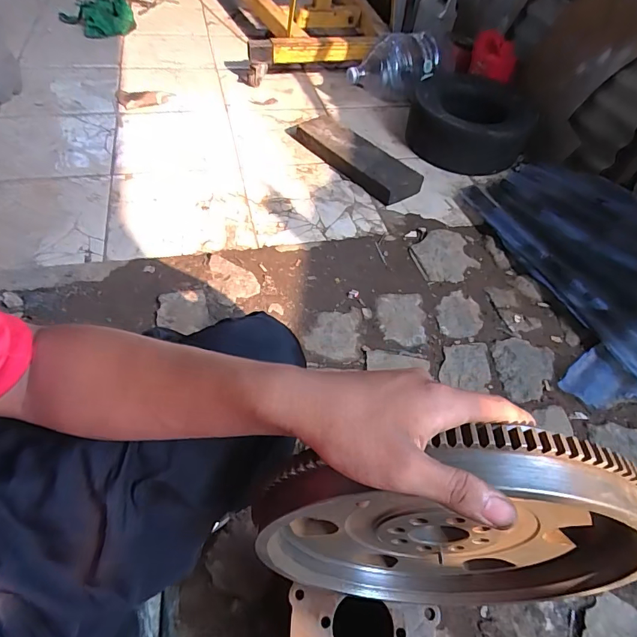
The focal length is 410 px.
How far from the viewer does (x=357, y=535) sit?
1.287 feet

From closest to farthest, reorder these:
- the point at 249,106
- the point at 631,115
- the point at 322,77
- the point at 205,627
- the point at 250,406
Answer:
the point at 250,406 → the point at 205,627 → the point at 631,115 → the point at 249,106 → the point at 322,77

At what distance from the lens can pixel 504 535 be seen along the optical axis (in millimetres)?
355

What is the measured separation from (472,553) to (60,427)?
38.0 cm

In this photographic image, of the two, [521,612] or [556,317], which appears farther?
[556,317]

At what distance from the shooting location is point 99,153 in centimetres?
134.9

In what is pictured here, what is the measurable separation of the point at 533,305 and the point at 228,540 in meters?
0.935

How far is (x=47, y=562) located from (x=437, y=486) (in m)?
0.329

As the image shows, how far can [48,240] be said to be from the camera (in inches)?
42.49

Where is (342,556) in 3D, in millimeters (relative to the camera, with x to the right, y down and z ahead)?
(26, 253, 439)

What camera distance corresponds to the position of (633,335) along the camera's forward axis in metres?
0.993

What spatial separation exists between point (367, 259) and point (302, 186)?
15.06 inches

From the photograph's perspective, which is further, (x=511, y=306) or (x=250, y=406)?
(x=511, y=306)

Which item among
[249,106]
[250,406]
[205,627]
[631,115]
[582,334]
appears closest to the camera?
[250,406]

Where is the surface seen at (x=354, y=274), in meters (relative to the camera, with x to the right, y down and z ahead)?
(0.101, -0.123, 1.151)

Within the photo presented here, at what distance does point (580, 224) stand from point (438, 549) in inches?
46.36

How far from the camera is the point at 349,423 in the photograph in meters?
0.228

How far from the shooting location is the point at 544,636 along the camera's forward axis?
0.676 meters

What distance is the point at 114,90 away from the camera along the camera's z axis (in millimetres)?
1581

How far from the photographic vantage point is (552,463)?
24.5cm

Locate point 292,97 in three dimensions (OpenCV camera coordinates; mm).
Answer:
(-110, -935, 1747)

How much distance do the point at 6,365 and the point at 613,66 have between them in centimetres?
168.0

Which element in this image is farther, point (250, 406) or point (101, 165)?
point (101, 165)
